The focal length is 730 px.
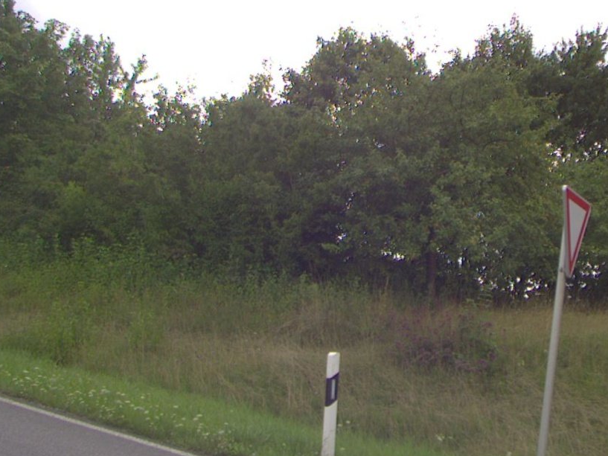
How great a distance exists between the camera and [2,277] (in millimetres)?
18767

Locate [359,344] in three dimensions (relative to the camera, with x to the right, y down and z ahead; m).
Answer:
(1.00, 1.97, 12.84)

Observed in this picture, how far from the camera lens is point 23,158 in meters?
21.6

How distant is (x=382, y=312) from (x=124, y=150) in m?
7.33

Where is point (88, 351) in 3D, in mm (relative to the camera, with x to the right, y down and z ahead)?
(-3736, 2097, 13061)

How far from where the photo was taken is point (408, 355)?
11630 mm

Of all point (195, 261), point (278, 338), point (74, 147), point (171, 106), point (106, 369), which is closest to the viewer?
point (106, 369)

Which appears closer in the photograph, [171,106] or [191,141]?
[191,141]

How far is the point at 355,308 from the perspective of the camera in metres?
13.9

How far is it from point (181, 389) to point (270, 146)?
7416mm

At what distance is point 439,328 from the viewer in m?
12.9

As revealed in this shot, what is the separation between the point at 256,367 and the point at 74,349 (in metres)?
3.28

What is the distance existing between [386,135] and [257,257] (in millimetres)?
3998

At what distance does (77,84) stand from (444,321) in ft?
57.5

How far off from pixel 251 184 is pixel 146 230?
386 cm

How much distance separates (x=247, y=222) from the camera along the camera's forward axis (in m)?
17.0

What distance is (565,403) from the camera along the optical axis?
32.3ft

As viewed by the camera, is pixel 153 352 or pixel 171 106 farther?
pixel 171 106

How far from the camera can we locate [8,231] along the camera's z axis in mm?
19602

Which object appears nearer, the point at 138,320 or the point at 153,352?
the point at 153,352

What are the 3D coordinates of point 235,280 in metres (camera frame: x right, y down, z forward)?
(-1.46, 1.10, 16.01)

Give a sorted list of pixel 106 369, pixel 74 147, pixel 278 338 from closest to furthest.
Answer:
1. pixel 106 369
2. pixel 278 338
3. pixel 74 147

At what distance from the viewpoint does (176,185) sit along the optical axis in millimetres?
18226
